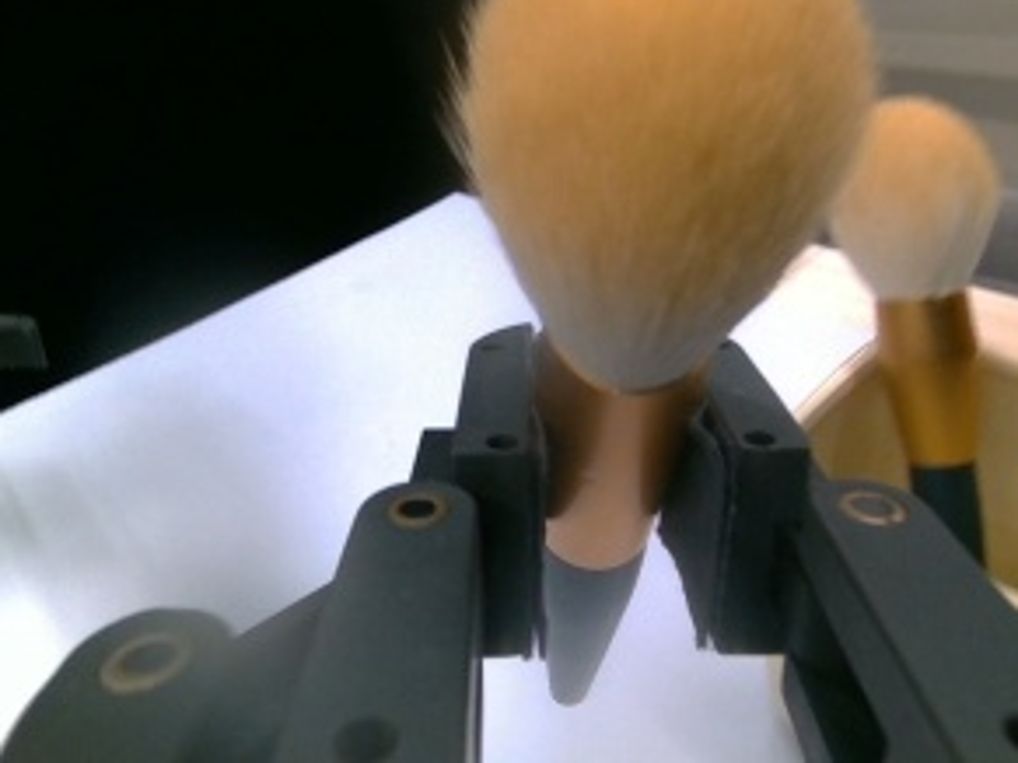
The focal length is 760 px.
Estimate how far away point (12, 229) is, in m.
0.911
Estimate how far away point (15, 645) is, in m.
0.333
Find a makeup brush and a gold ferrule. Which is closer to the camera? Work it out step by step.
Makeup brush: pixel (662, 85), depth ≈ 5.7 cm
Gold ferrule: pixel (925, 327), depth ≈ 19.6 cm
Compare the depths: 5.7 < 19.6
Closer to the camera: makeup brush
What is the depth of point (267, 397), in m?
0.461
